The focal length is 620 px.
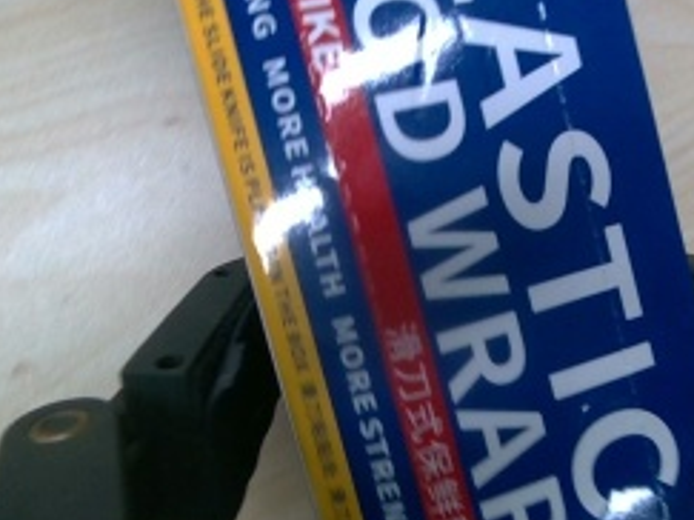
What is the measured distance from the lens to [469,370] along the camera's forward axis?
6.0 centimetres

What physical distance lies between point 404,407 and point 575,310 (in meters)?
0.02

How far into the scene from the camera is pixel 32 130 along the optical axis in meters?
0.11

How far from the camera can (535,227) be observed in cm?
6.0

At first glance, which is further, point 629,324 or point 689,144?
point 689,144

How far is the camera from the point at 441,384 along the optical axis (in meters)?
0.06

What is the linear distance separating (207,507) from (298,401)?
20 millimetres

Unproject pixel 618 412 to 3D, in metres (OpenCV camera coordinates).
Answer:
(0.028, 0.016, 0.062)

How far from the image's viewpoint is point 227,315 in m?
0.08

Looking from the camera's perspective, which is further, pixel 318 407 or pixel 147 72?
pixel 147 72

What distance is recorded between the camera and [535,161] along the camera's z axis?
0.197 feet

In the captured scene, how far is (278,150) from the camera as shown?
0.06 metres

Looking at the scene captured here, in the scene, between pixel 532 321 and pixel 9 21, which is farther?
pixel 9 21

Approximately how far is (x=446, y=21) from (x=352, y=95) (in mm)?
12

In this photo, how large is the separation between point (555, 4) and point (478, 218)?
0.076 feet

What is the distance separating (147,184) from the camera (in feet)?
0.38

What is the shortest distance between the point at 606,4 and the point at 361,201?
33 mm

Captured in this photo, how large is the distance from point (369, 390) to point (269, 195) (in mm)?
21

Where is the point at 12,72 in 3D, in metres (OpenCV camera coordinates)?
(-0.057, -0.032, 0.111)

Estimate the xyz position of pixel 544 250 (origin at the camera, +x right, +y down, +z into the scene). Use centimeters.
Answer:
(2.0, -0.1, 6.0)

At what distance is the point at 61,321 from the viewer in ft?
0.37
